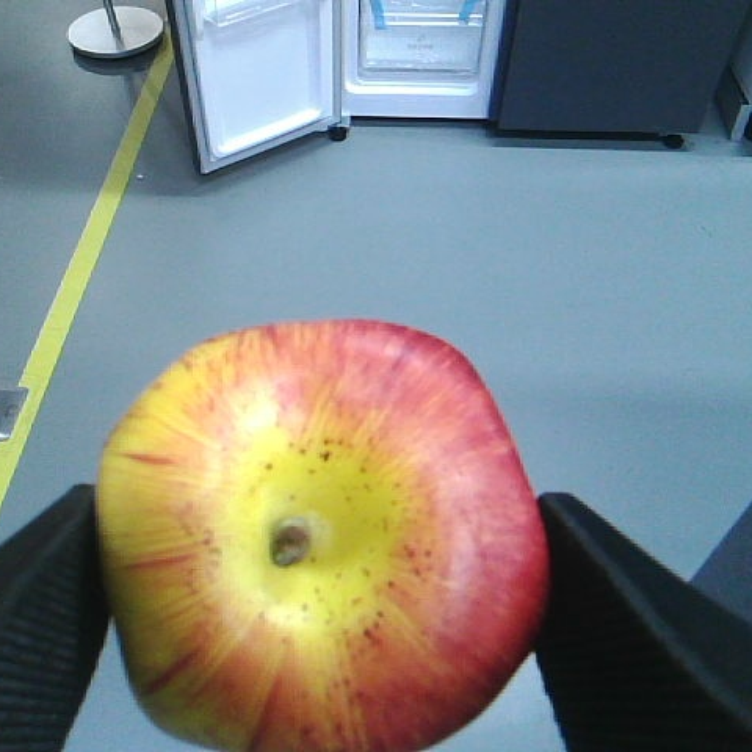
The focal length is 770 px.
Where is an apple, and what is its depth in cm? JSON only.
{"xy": [323, 533], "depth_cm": 10.4}
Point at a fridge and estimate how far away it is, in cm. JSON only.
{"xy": [274, 71], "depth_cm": 171.2}
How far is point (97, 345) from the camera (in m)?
1.51
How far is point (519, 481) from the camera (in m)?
0.11
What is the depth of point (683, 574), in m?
1.18
